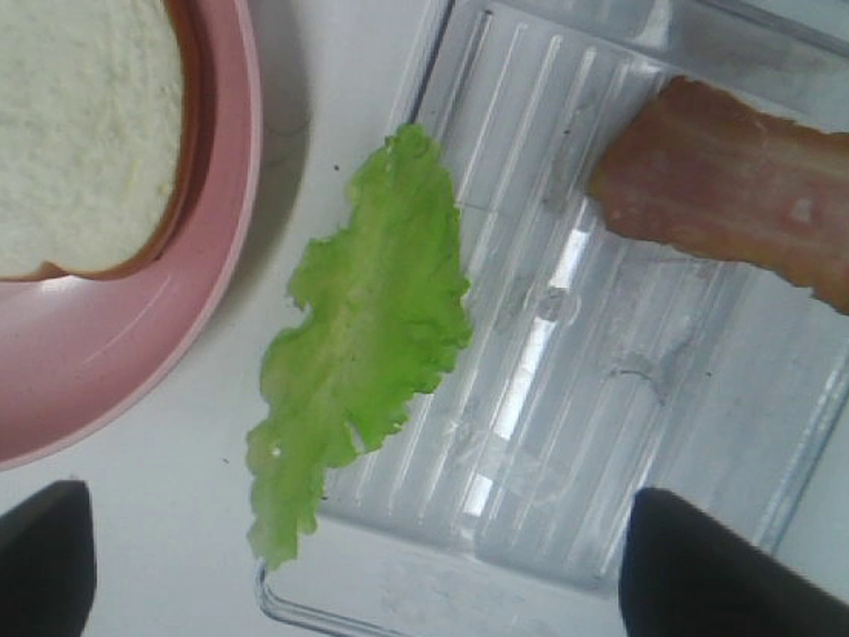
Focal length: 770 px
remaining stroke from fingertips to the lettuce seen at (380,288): 0.09 meters
